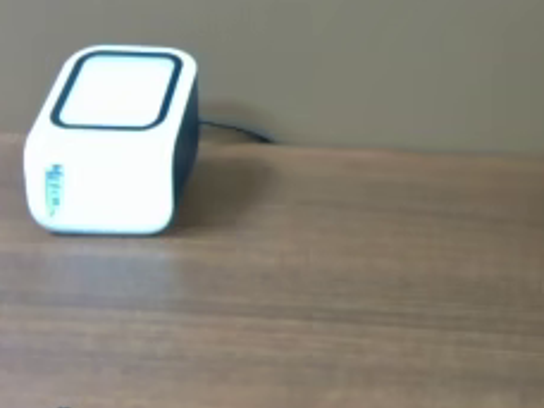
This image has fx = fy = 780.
The scene depth at point column 251, row 77 is 628 millimeters.
The z-distance from the camera to point column 177, row 122 is 513 millimeters.
The estimated depth of point column 297, row 32 from the camera is 604 millimeters.
Checking point column 75, row 96 against point column 328, row 151, the farther from the camera turns out to be point column 328, row 151.
The range from the camera to point column 382, row 192 is 559 millimeters.
